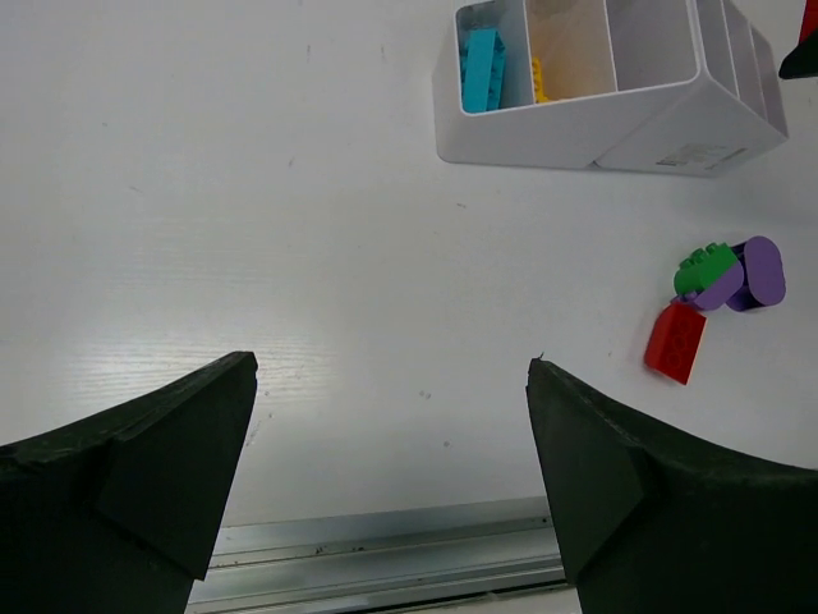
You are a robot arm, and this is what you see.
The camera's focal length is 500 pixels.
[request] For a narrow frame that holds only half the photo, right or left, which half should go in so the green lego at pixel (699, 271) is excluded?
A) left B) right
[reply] A) left
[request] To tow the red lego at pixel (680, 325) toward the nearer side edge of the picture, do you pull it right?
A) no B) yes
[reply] B) yes
